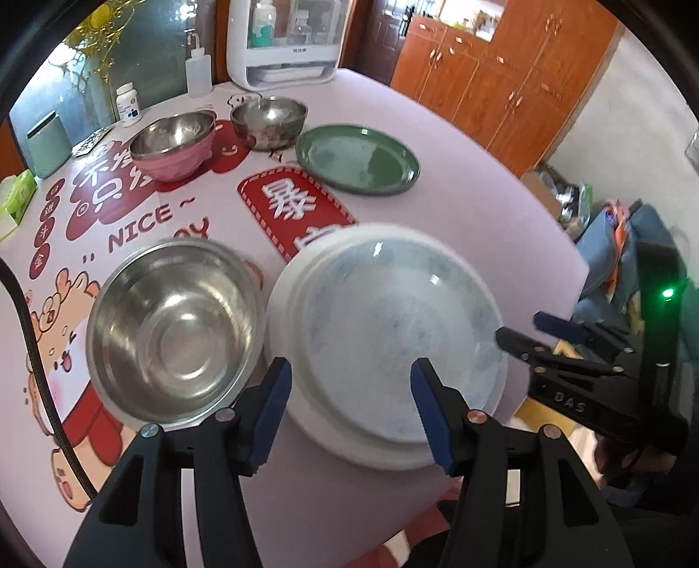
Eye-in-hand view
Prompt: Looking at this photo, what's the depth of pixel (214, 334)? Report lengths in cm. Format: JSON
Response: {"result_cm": 21}

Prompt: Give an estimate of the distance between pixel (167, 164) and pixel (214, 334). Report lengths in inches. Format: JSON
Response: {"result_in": 8}

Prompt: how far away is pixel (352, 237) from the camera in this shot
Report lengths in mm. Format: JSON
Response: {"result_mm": 258}

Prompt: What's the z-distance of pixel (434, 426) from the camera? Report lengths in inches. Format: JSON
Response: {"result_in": 3}

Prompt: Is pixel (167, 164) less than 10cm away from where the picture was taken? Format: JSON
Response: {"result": false}

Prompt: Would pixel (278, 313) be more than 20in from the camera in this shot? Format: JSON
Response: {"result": false}

